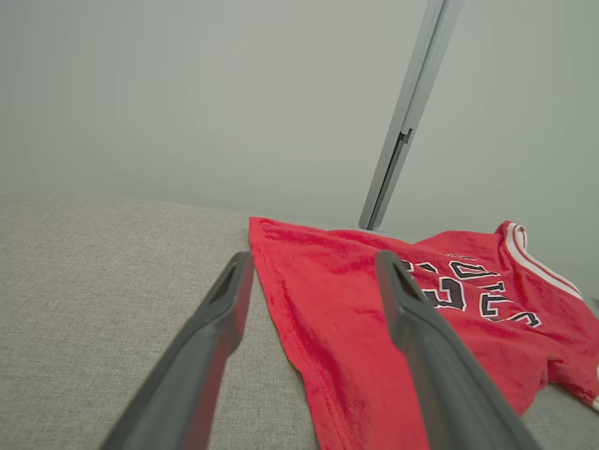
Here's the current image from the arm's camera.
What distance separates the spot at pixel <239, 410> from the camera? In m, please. 0.189m
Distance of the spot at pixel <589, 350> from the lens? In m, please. 0.279m
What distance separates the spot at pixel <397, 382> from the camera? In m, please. 0.207m
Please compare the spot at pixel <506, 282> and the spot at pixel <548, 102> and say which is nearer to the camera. The spot at pixel <506, 282>
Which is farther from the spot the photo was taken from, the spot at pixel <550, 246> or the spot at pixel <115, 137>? The spot at pixel <550, 246>
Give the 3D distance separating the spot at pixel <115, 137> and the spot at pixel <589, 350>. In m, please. 0.832m
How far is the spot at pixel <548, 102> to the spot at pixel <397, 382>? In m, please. 0.812m
